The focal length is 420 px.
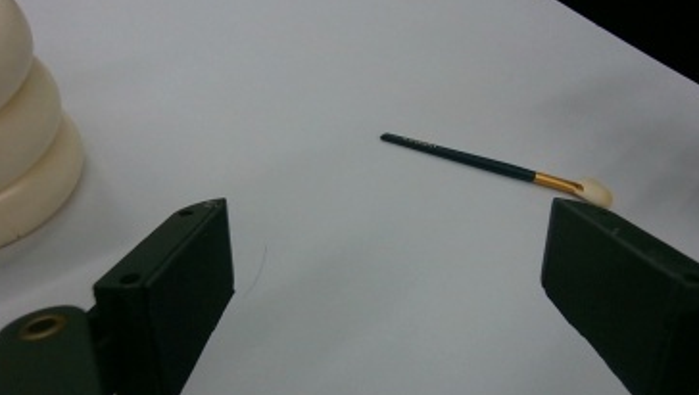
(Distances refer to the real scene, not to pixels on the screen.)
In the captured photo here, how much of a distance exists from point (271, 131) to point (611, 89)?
335mm

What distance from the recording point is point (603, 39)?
460 mm

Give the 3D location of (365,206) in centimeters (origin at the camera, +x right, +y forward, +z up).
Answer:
(1.0, 25.5, -0.5)

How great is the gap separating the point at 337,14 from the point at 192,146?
20.5cm

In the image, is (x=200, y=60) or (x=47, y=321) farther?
(x=200, y=60)

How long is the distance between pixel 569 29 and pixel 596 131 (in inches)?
6.92

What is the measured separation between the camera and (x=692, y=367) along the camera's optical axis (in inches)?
2.66

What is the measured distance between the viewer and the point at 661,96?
0.406 metres

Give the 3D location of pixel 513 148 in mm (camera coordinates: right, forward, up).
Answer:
(125, 314, 37)

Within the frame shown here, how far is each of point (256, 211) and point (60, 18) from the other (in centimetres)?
22.4

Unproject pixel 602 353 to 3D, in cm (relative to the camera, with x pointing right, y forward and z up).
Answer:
(5.0, 8.1, -3.1)

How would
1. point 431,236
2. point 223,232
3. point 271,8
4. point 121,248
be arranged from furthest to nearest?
point 271,8
point 431,236
point 121,248
point 223,232

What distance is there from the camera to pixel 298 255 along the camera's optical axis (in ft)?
0.742

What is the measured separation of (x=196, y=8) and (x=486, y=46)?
0.266 m

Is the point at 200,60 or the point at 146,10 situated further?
the point at 146,10

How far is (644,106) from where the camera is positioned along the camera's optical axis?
38.9 cm

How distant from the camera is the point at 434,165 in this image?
287 mm

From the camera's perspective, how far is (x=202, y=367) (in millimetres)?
184

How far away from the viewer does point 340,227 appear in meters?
0.242

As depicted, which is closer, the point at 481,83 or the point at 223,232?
the point at 223,232

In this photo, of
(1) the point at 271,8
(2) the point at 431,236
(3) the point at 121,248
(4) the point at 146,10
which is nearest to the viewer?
(3) the point at 121,248

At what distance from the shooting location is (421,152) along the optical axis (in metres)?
0.293

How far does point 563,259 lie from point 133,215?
0.207 meters
